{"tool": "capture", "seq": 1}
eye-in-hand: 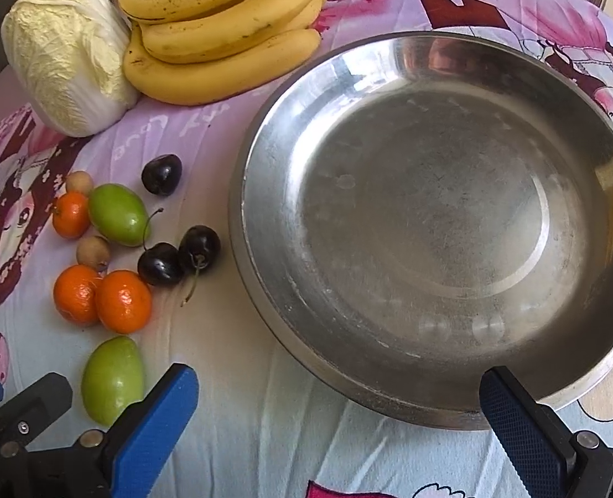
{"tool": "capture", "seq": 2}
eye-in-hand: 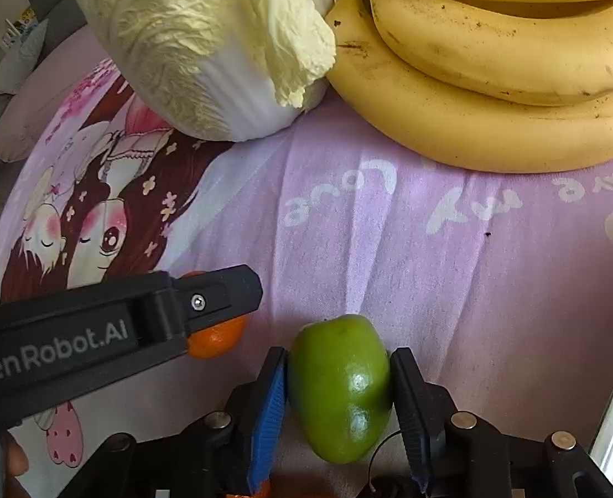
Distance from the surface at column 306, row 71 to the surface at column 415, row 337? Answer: A straight line from the surface at column 415, row 337 to the surface at column 306, row 71 would be 0.103m long.
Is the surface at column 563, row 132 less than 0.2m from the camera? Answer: yep
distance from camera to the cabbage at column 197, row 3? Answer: Along the camera's viewing axis, the cabbage at column 197, row 3 is 0.089m out.
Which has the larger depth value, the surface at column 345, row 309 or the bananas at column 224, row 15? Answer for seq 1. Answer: Of the surface at column 345, row 309 and the bananas at column 224, row 15, the one farther from the camera is the bananas at column 224, row 15.
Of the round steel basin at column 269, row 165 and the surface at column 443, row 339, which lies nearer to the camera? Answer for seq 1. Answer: Of the round steel basin at column 269, row 165 and the surface at column 443, row 339, nearest the camera position is the surface at column 443, row 339.
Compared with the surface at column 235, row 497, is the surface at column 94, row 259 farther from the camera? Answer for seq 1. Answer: yep
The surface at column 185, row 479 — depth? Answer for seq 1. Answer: Relative to the camera, the surface at column 185, row 479 sits at a depth of 0.142m.
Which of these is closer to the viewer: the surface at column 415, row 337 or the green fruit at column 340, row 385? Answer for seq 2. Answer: Between the surface at column 415, row 337 and the green fruit at column 340, row 385, the one more in the foreground is the green fruit at column 340, row 385.
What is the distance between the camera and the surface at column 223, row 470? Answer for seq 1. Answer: The photo places the surface at column 223, row 470 at a depth of 0.140m.
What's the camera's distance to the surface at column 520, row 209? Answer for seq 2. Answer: In camera coordinates, the surface at column 520, row 209 has a depth of 0.124m.
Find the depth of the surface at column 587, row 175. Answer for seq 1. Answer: By my estimate, the surface at column 587, row 175 is 0.155m from the camera.
